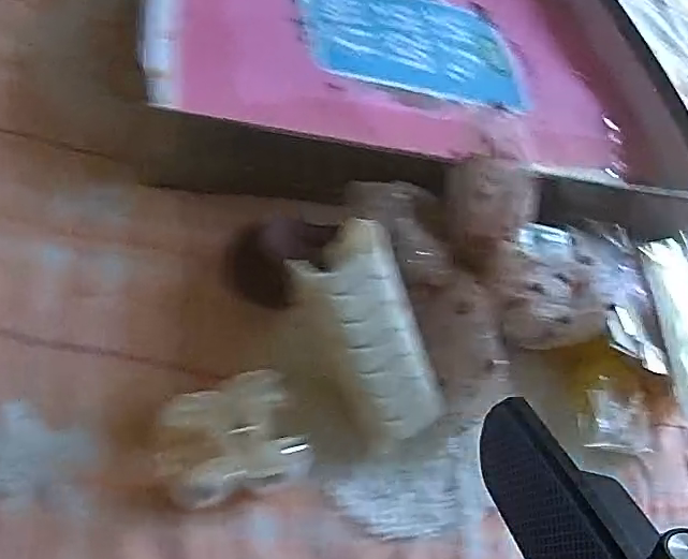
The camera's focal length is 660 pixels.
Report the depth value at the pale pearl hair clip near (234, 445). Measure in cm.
18.7cm.
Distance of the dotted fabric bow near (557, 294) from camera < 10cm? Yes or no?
No.
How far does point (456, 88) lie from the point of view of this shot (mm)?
329mm.
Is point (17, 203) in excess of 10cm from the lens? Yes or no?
Yes.
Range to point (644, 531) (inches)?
3.2in.
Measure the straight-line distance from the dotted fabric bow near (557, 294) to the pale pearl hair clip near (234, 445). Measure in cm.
13.1cm.
